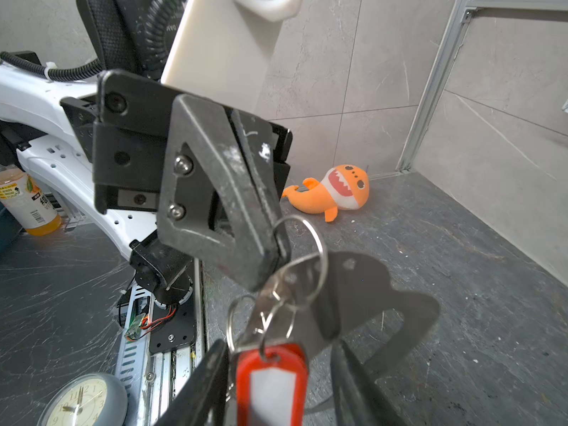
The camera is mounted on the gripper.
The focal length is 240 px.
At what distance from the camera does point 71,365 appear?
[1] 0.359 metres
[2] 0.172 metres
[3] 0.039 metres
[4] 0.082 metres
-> [1]
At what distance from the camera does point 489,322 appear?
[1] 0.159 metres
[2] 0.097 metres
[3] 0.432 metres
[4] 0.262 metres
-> [3]
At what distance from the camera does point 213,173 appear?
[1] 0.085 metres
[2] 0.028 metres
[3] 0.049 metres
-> [1]
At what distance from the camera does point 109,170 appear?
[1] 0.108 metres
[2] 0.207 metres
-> [1]
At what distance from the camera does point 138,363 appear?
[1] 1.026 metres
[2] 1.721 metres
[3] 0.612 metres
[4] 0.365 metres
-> [4]
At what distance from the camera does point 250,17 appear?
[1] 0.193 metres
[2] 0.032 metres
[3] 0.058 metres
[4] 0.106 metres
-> [4]
